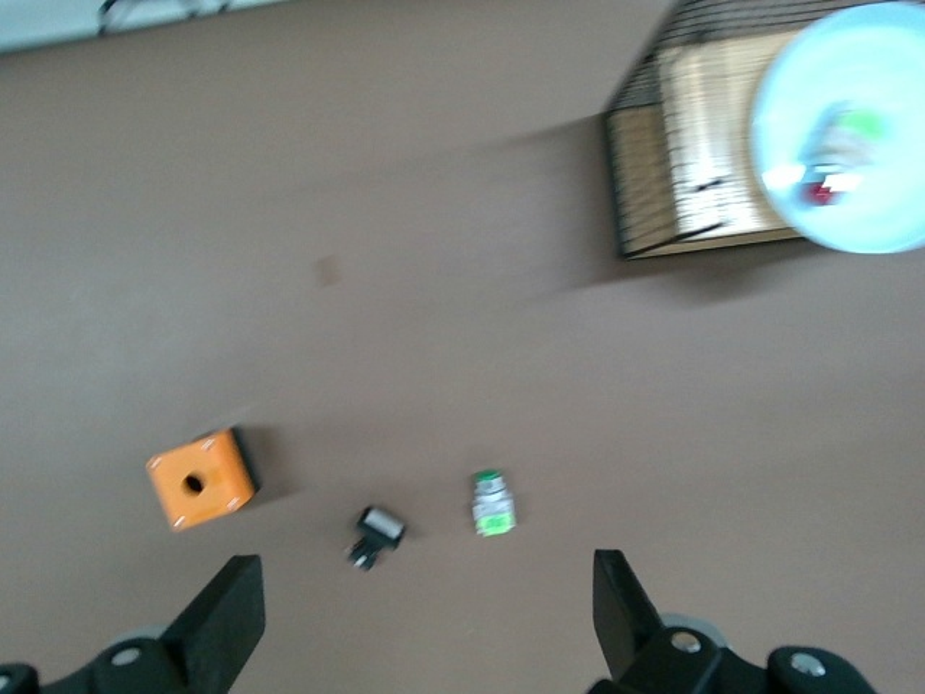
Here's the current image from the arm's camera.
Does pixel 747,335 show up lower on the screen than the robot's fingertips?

No.

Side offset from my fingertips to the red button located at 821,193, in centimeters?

Estimate: 28.5 cm to the right.

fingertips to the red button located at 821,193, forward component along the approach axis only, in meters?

Still 0.282 m.

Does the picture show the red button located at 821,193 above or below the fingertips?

The red button located at 821,193 appears above the fingertips in the picture.

